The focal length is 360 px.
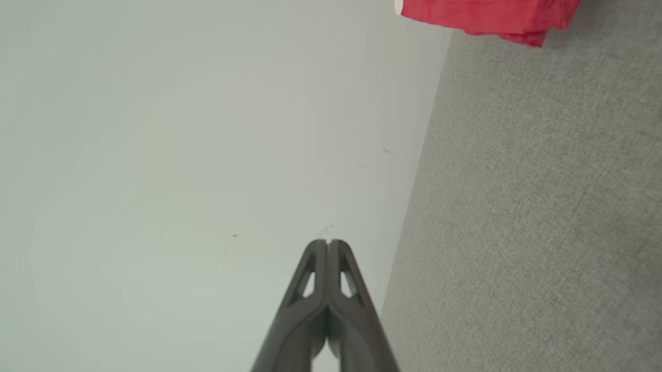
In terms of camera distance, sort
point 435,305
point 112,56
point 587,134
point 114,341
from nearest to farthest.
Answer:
point 587,134 < point 435,305 < point 112,56 < point 114,341

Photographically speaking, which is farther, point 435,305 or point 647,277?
point 435,305

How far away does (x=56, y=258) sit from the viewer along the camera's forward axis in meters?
0.58

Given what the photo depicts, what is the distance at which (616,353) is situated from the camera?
0.13 m

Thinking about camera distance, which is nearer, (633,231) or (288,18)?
(633,231)

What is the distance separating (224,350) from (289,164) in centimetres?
37.2

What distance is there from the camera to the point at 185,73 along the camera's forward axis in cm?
52.5

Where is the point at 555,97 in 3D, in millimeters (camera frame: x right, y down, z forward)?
(114, -45, 186)

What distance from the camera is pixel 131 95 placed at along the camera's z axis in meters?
0.52

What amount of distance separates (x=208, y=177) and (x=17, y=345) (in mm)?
474

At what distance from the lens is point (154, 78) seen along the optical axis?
522 millimetres

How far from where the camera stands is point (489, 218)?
0.754ft

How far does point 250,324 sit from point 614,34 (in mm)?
626

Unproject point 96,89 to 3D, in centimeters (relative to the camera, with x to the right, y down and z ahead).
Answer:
(-33.0, -13.5, 51.7)

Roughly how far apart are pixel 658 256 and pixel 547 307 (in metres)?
0.06

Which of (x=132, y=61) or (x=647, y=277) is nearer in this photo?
(x=647, y=277)

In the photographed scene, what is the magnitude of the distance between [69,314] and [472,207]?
2.240ft

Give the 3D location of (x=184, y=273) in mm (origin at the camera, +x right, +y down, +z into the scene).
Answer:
(-254, 150, 602)

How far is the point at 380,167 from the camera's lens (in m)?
0.57

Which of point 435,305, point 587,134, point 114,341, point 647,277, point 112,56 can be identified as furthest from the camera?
point 114,341

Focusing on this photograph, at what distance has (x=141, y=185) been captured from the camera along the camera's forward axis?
0.56m

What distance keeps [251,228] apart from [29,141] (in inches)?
13.58

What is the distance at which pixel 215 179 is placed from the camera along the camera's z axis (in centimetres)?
56.5
